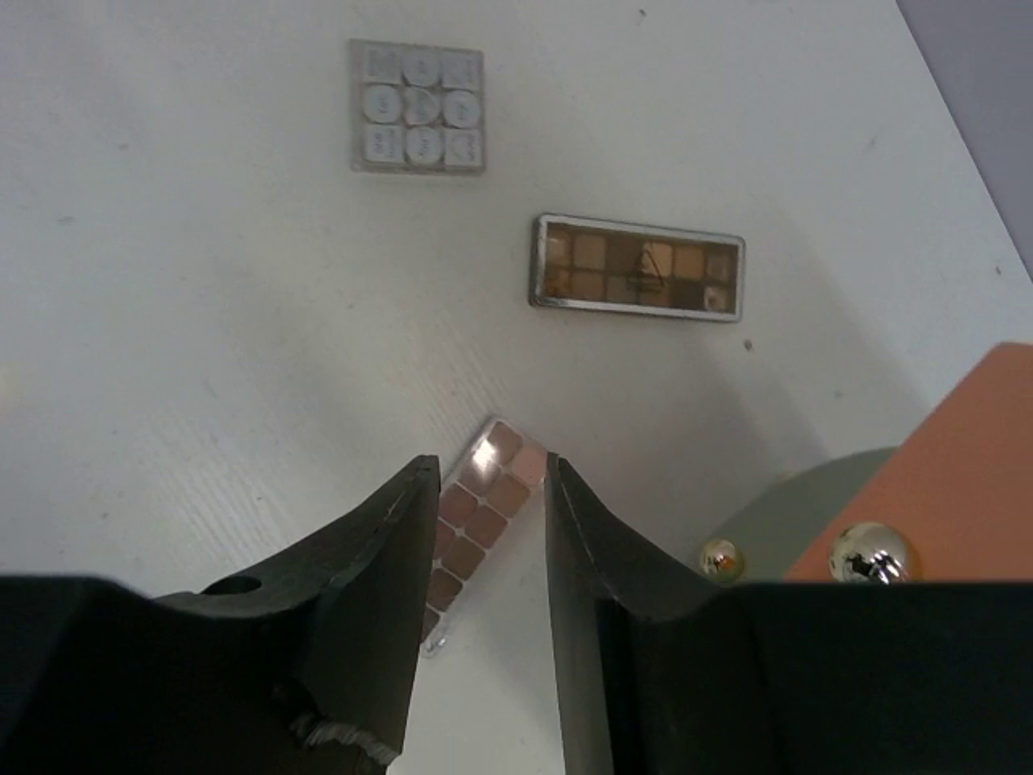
Length of the straight line joining the long pink palette near <485, 501> and the brown eyeshadow palette near <638, 267>? No need to be exact.
Answer: About 0.16 m.
depth of the long pink palette near <485, 501>
No need to be exact.
Answer: About 0.35 m.
Judging by the image, how wide do you think the brown eyeshadow palette near <638, 267> is? No need to be exact.
Answer: About 0.05 m.
How far does the camera sit from the grey square palette near <418, 128>? No need to be exact.
Answer: About 0.33 m.
Please tell me the depth of the brown eyeshadow palette near <638, 267> as seen from the camera. No need to be exact.
Answer: About 0.37 m.
